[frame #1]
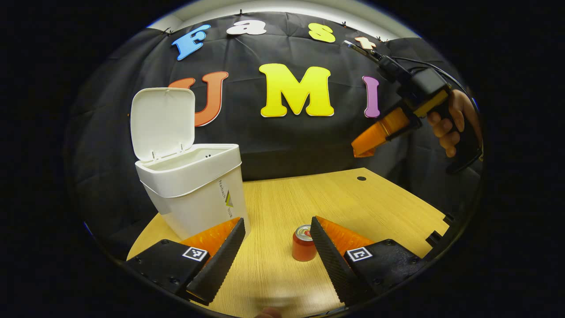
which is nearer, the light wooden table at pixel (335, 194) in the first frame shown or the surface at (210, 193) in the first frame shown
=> the surface at (210, 193) in the first frame shown
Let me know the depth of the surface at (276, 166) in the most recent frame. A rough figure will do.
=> 0.63 m
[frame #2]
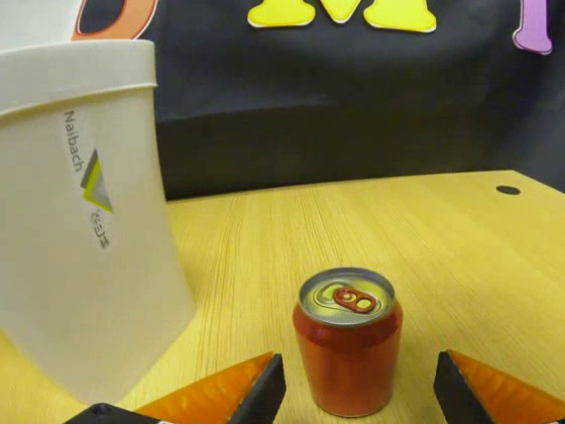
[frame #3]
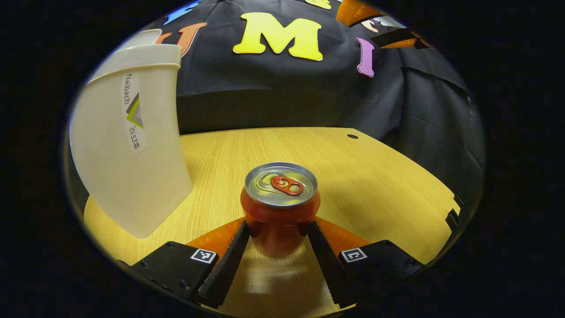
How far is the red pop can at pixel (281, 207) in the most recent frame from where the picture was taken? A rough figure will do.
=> 0.08 m
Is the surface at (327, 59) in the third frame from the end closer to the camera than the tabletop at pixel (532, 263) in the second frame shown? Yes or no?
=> no
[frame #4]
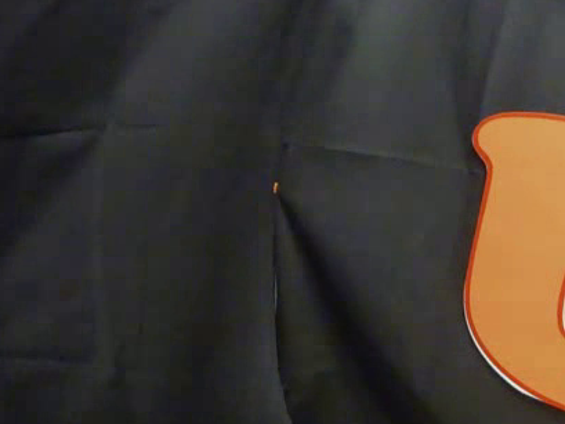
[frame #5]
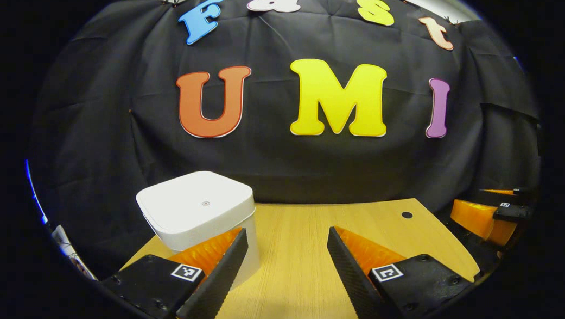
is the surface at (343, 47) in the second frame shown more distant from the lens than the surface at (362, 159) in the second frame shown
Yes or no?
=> no
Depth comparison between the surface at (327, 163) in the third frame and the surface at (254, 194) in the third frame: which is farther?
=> the surface at (327, 163) in the third frame
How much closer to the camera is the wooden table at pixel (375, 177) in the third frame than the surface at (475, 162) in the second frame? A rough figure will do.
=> 0.31 m
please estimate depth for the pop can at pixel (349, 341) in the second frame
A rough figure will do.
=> 0.13 m
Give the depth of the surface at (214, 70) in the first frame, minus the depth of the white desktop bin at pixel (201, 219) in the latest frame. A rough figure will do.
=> 0.23 m
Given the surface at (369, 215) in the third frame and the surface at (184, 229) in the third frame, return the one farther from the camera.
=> the surface at (369, 215) in the third frame
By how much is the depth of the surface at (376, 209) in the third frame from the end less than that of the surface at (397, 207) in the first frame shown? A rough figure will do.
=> 0.20 m
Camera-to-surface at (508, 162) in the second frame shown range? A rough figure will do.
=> 0.57 m
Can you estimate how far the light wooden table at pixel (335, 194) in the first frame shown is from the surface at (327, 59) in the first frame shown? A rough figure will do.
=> 0.72 m
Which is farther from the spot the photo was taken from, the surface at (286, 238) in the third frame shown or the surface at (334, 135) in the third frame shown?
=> the surface at (334, 135) in the third frame shown
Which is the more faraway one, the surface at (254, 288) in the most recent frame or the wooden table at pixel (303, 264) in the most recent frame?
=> the wooden table at pixel (303, 264) in the most recent frame
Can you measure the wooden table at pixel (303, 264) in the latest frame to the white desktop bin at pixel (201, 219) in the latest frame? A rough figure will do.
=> 0.32 m
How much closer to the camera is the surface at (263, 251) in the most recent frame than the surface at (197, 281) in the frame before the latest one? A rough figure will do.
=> 0.14 m
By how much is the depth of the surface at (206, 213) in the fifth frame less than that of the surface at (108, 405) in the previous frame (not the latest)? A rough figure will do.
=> 0.32 m
